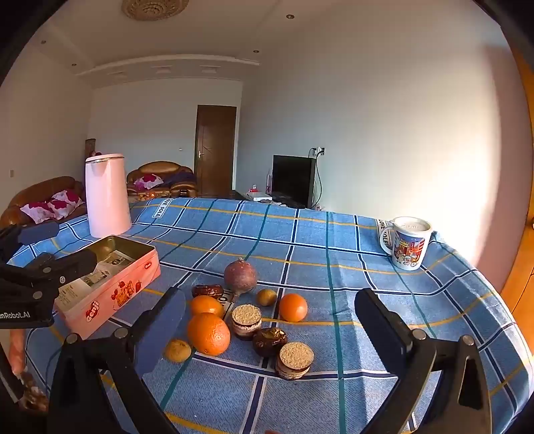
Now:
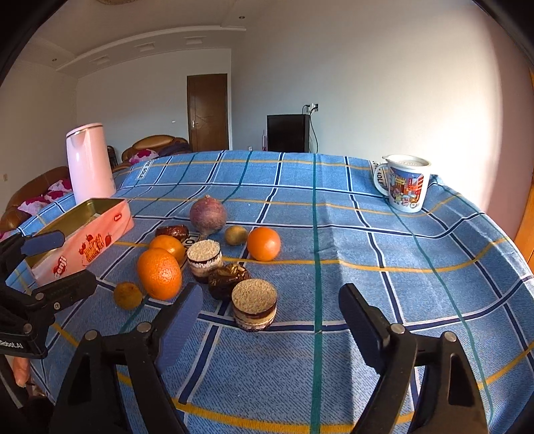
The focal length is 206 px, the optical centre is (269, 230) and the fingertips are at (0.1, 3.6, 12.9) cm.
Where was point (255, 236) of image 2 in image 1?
[286, 302]
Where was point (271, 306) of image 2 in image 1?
[310, 363]
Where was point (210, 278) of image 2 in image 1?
[256, 339]
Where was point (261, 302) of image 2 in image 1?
[302, 360]
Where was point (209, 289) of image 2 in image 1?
[254, 347]
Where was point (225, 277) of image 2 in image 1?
[269, 339]
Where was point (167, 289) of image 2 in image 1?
[220, 349]
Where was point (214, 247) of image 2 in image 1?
[256, 312]
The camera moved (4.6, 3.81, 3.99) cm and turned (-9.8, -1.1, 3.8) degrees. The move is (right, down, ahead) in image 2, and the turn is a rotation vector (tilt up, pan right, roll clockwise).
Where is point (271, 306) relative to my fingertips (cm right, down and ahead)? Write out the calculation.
Match in image 1: (310, 363)
Lens distortion: too large to triangulate
Depth ≈ 13.2 cm
Right of the camera ≈ 0.1 cm
Down from the camera ≈ 5.2 cm
From the fingertips = (right, down, depth) − fingertips = (0.1, 5.2, 13.2) − (0.1, 3.6, 12.9) = (0.0, 1.6, 0.3) cm
Would the fingertips close on that exact spot? maybe
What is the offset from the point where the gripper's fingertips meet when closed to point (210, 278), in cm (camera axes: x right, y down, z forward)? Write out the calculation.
Match in image 1: (256, 339)
Lens distortion: noticeable, but triangulation still works here
Corrected for the turn = (256, 339) rotated by (9.8, 1.1, -3.8) degrees = (266, 298)
Disparity in x = 266 − 210 = 56 px
Pixels from centre = 266 − 269 = -3 px
Depth = (focal length × move right − pixels from centre × move ahead) ÷ disparity = (206 × 4.6 − (-3) × 3.99) ÷ 56 = (947.6 − (-11.97)) ÷ 56 = 959.57 ÷ 56 = 17.1 cm
Right of the camera ≈ -5.2 cm
Down from the camera ≈ 4.2 cm
From the fingertips = (right, down, depth) − fingertips = (-5.2, 4.2, 17.1) − (0.1, 3.6, 12.9) = (-5.3, 0.6, 4.2) cm
Would the fingertips close on that exact spot? no
